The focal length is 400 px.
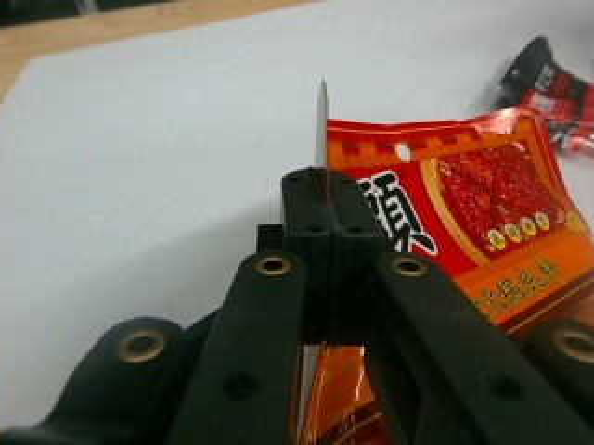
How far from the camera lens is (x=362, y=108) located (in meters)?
0.280

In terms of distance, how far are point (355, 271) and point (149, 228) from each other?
138 mm

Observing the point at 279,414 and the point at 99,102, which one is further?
the point at 99,102

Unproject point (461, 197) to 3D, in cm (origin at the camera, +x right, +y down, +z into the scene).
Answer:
(6.3, -1.0, 15.5)

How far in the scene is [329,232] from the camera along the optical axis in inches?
3.29

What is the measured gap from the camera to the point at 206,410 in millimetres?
46

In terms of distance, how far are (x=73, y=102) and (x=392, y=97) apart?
8.35 inches

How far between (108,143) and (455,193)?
18.3 centimetres

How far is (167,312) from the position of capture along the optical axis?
16.9cm

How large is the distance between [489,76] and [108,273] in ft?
1.050

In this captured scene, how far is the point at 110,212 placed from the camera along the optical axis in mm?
195

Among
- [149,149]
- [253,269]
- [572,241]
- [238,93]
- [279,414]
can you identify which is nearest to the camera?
[279,414]

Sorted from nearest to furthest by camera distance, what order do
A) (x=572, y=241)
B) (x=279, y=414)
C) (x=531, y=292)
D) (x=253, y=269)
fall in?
(x=279, y=414)
(x=253, y=269)
(x=531, y=292)
(x=572, y=241)

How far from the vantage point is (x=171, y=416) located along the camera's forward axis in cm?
5.3

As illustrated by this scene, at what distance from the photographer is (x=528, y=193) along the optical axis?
6.61 inches

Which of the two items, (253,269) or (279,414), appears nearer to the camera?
(279,414)

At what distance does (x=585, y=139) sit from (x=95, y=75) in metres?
0.329

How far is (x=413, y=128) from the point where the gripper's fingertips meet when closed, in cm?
7.8

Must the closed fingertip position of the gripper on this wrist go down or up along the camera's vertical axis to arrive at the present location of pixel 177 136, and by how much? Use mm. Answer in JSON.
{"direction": "up", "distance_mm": 46}

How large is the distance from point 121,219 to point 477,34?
356 mm

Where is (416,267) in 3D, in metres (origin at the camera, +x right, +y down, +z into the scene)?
(0.023, 0.009, 0.077)

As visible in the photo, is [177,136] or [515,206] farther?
[177,136]

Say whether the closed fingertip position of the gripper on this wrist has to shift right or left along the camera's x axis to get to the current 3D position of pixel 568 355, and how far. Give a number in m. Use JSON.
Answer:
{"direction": "right", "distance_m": 0.035}

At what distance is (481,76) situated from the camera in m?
0.330

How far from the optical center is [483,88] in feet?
1.050

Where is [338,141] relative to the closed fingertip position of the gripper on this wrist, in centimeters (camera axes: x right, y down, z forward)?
(1.2, -2.4, 3.7)

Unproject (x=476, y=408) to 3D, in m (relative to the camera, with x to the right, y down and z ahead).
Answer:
(0.020, 0.021, 0.046)
